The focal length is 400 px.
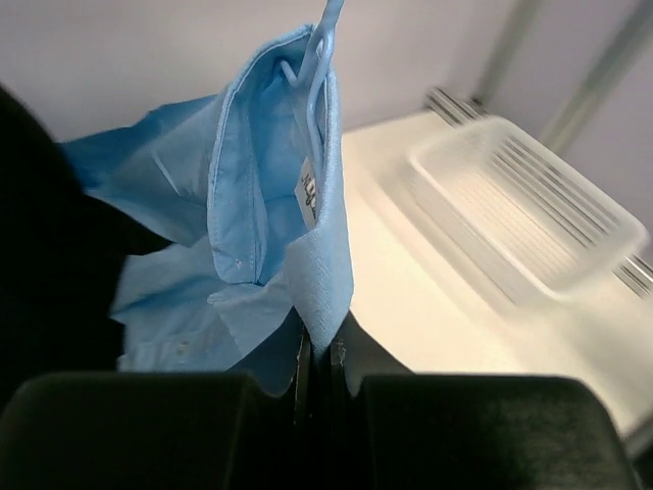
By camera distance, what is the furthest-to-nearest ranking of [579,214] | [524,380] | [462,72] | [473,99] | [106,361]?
[473,99] > [462,72] > [579,214] > [106,361] > [524,380]

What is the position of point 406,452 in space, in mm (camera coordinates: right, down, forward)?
(6, 16, 30)

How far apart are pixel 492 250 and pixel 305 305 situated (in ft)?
1.864

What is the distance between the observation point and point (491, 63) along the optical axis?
0.960 m

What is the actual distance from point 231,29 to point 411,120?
0.463m

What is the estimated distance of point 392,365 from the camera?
0.076 m

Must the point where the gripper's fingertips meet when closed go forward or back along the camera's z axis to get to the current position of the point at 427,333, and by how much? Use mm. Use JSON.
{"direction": "forward", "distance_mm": 452}

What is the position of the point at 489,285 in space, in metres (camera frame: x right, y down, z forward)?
(0.270, 0.061, 0.665)

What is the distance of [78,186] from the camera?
53.3 centimetres

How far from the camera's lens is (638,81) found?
2.346ft

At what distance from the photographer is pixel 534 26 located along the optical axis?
33.05 inches

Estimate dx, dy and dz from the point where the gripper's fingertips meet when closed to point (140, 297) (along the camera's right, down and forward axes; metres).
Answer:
(-0.248, 0.046, 0.377)

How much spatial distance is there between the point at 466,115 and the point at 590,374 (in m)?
0.575

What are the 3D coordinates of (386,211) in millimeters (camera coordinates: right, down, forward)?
(107, -68, 733)

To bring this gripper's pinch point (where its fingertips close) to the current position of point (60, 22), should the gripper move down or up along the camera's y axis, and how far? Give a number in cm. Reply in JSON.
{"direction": "up", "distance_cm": 29.3}

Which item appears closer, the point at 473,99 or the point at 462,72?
the point at 462,72

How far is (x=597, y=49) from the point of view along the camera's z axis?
753mm

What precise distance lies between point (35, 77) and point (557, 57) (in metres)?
0.931

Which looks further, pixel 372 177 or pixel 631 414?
pixel 372 177

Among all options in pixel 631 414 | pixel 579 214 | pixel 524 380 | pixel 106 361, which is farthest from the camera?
pixel 579 214

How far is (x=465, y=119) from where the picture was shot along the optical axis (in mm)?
882

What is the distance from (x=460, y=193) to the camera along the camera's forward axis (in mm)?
780

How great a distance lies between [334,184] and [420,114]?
89.3 cm

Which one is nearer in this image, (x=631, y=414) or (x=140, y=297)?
(x=140, y=297)

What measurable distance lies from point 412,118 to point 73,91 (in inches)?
25.96

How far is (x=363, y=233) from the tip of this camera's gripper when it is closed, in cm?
55.5

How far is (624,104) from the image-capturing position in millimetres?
746
